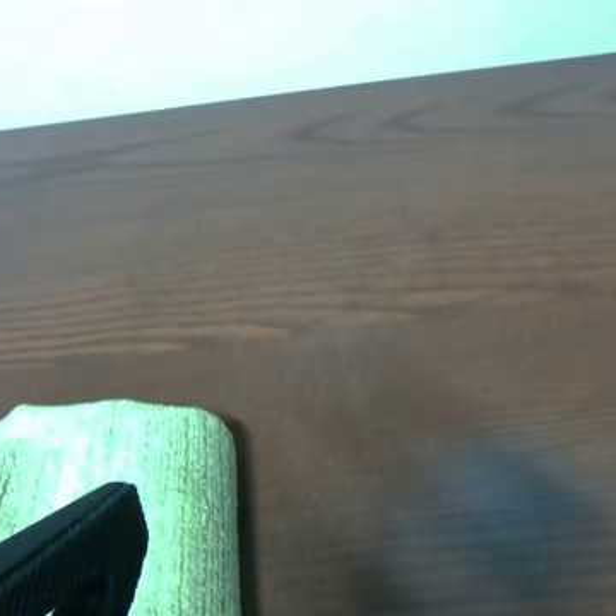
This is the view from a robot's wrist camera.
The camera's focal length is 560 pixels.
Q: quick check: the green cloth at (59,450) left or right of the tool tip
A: From what I can see, left.
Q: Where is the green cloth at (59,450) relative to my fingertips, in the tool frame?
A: Shift 13.9 centimeters left, 8.4 centimeters down and 11.2 centimeters forward.
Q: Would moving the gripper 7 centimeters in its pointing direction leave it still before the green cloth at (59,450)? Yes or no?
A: Yes.
